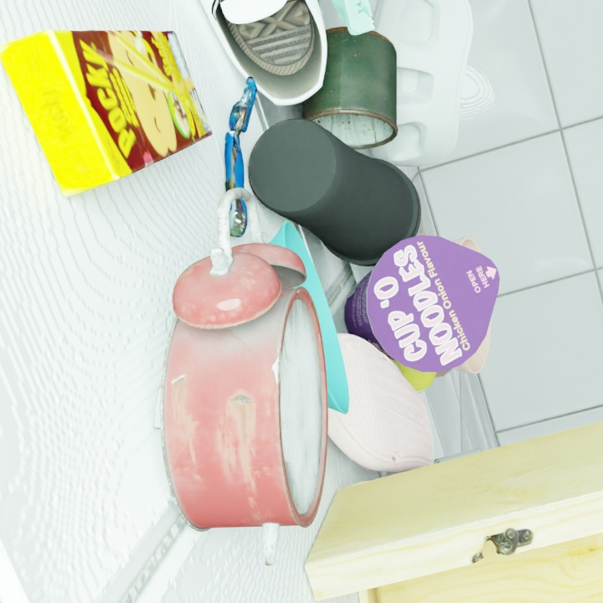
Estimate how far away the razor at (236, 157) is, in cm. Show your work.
Edge pixels: (247, 78), (235, 237)
True size parallel to the image plane: about 11.0 cm
Apparent size = sqrt((247 - 235)^2 + (237 - 78)^2) = 159 px
Focal length: about 770 px
Distance from the camera = focal length * true size / apparent size = 770 * 11.0 / 159 = 53.3 cm
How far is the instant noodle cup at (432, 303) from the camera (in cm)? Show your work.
Edge pixels: (347, 306), (495, 305)
True size parallel to the image plane: about 14.2 cm
Apparent size = sqrt((495 - 347)^2 + (306 - 305)^2) = 148 px
Distance from the camera = focal length * true size / apparent size = 770 * 14.2 / 148 = 73.9 cm
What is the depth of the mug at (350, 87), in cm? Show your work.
Edge pixels: (347, 28), (347, 145)
True size parallel to the image plane: about 10.6 cm
Apparent size = 145 - 28 = 117 px
Distance from the camera = focal length * true size / apparent size = 770 * 10.6 / 117 = 69.8 cm
